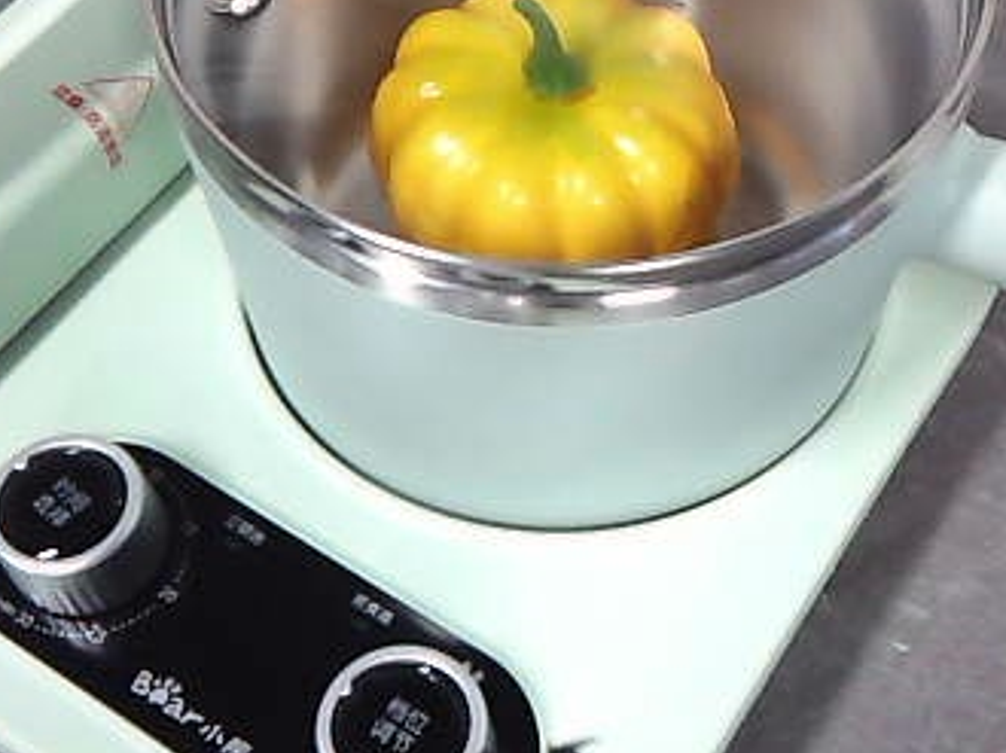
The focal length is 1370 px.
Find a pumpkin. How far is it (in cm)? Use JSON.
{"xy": [556, 114], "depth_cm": 28.7}
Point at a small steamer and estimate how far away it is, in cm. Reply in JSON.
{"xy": [559, 352], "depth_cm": 23.6}
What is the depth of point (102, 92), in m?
0.318
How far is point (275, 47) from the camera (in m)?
0.285
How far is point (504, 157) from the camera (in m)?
0.284
